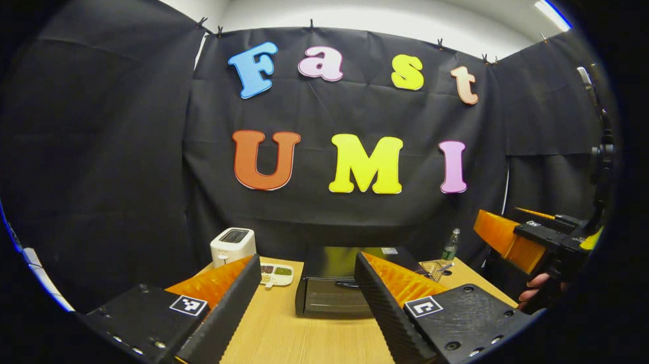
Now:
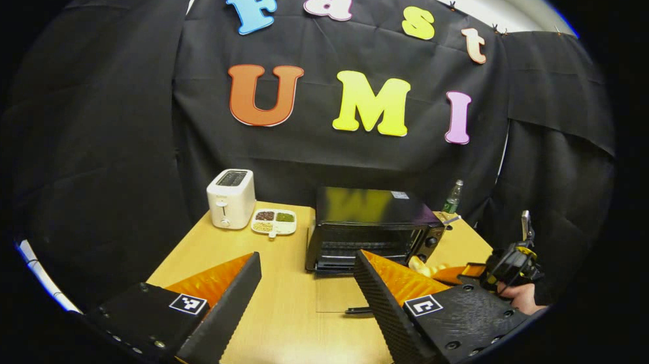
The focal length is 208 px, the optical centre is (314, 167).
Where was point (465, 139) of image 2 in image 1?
[461, 187]
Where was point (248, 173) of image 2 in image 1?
[249, 231]
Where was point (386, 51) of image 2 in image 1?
[377, 108]
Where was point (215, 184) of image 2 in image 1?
[218, 240]
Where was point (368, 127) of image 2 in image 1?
[363, 188]
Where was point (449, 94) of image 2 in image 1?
[442, 145]
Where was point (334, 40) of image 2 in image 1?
[328, 103]
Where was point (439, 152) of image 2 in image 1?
[436, 205]
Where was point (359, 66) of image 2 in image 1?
[352, 128]
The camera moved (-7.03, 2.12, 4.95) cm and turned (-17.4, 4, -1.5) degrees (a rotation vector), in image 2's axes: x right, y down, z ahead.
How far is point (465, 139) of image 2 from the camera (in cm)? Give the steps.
In image 1: (461, 187)
Lens distortion: too large to triangulate
Depth by eye ≈ 80.0 cm
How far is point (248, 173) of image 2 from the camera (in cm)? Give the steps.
In image 1: (249, 231)
Lens distortion: too large to triangulate
Depth by eye ≈ 70.4 cm
